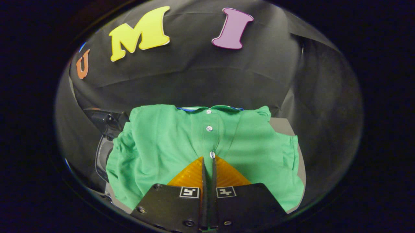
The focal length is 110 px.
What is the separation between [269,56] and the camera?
1.187ft

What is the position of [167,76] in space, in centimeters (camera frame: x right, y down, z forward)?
(-22.4, -27.2, 49.2)

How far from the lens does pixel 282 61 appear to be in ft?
1.140

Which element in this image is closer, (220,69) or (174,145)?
(174,145)

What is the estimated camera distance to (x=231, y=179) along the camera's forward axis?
3.47 inches

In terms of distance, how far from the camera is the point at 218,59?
0.448 metres

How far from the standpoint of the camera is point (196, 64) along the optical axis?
1.502ft

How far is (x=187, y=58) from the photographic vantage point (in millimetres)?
417

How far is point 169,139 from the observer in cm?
17.7

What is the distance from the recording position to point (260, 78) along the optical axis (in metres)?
0.484

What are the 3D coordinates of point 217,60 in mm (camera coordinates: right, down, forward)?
(35, -347, 448)

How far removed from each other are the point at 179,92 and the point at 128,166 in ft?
1.855

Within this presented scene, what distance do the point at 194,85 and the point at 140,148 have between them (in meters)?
0.515

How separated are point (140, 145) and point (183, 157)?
81mm

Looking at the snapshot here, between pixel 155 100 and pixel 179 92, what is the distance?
7.66 inches

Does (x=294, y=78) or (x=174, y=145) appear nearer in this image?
(x=174, y=145)

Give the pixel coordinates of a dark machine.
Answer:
(105, 125)
